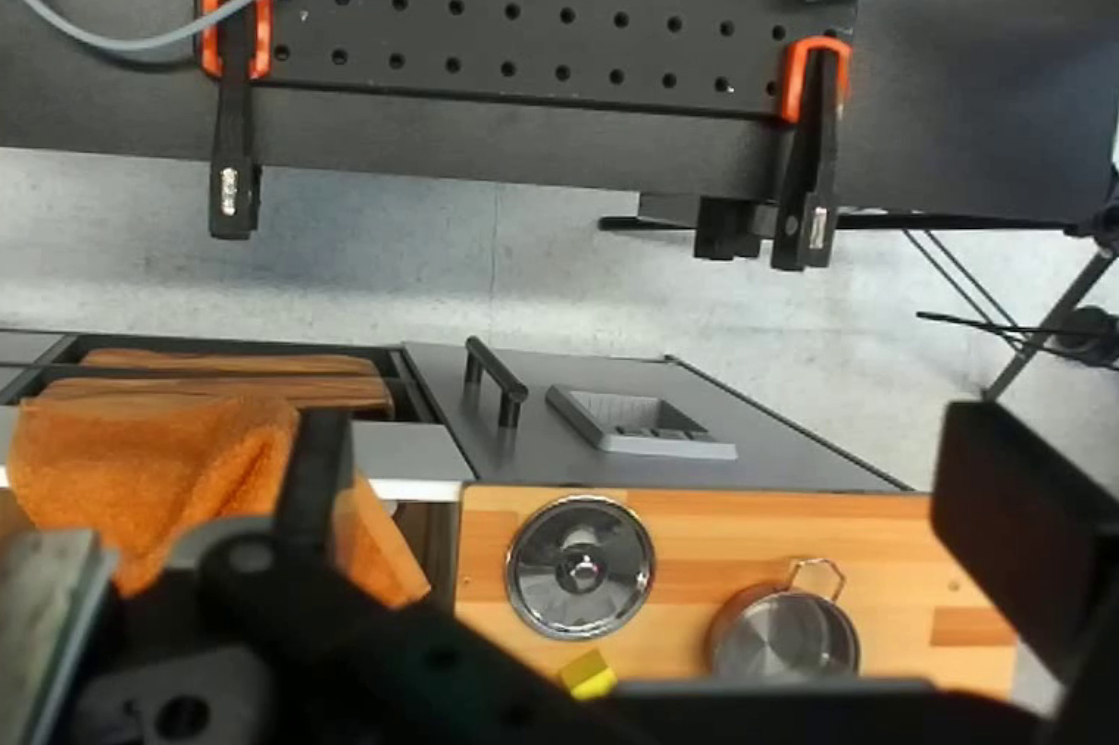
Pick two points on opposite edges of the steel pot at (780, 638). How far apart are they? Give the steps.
Actual size ≈ 9.9 cm
Opposite edges: (707, 633), (844, 614)
Apparent size = √((844 − 707)² + (633 − 614)²) = 138 px
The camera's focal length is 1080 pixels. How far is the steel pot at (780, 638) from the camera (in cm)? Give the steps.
Distance = focal length × actual size / apparent size = 1080 × 9.9 / 138 = 77.5 cm
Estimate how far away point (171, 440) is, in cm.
72.6
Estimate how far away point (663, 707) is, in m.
0.093
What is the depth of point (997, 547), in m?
0.145
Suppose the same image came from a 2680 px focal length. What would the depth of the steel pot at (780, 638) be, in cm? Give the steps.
Distance = focal length × actual size / apparent size = 2680 × 9.9 / 138 = 192.3 cm
